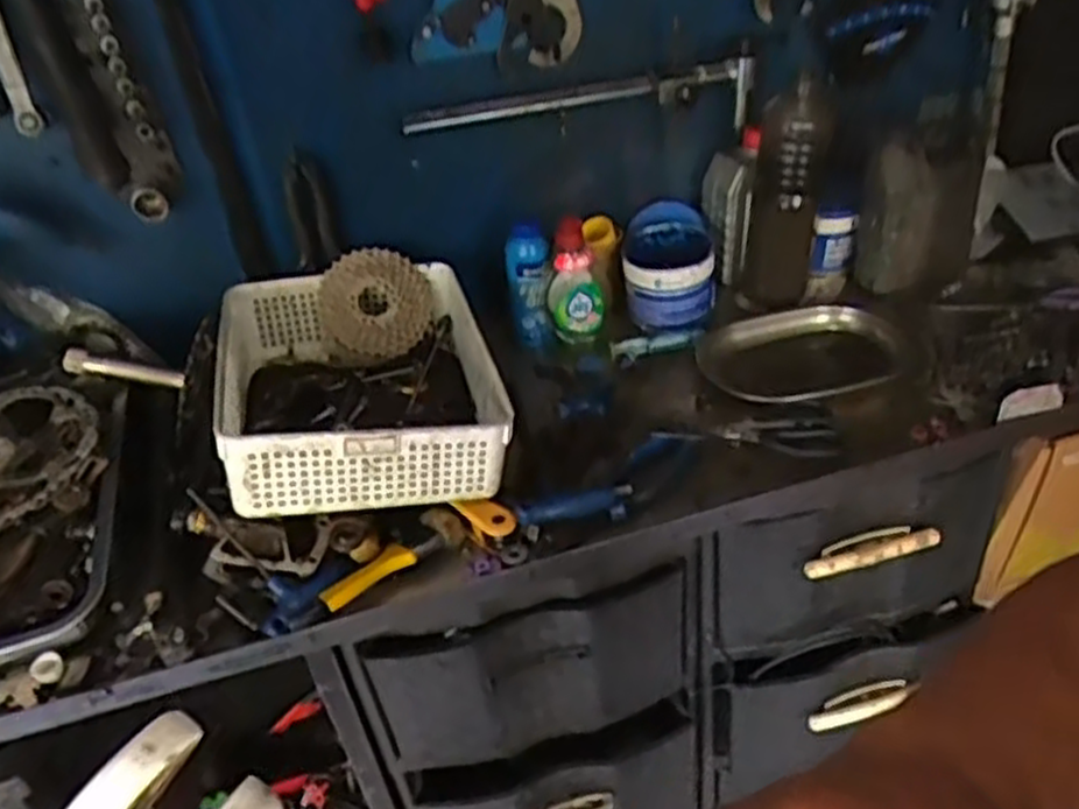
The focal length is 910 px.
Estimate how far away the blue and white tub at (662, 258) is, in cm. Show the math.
Opposite edges: (668, 199), (668, 330)
Real size ~ 15.1 cm
Size in pixels = 330 - 199 = 131 px
Distance = focal length * real size / size in pixels = 910 * 15.1 / 131 = 104.9 cm
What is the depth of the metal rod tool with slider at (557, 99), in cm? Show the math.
Opposite edges: (404, 117), (747, 110)
Real size ~ 36.8 cm
Size in pixels = sqrt((747 - 404)**2 + (117 - 110)**2) = 343 px
Distance = focal length * real size / size in pixels = 910 * 36.8 / 343 = 97.6 cm
